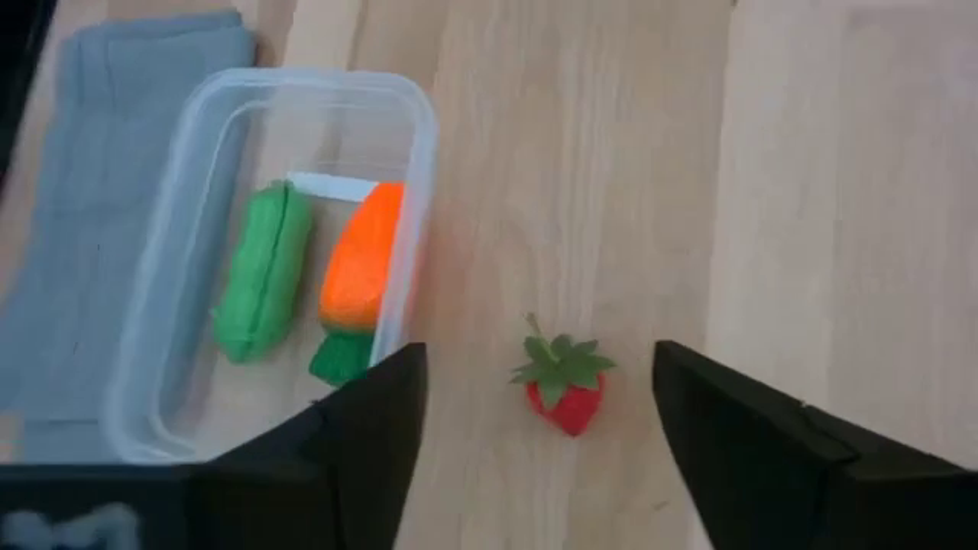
Which way should the green elongated toy pod at (252, 313) slide to reach the farther side edge of the photo, right or left?
Right.
When swapping the small red strawberry at (561, 376) and the green elongated toy pod at (252, 313), which object travels toward the left of the frame: the small red strawberry at (561, 376) or the green elongated toy pod at (252, 313)?
The small red strawberry.
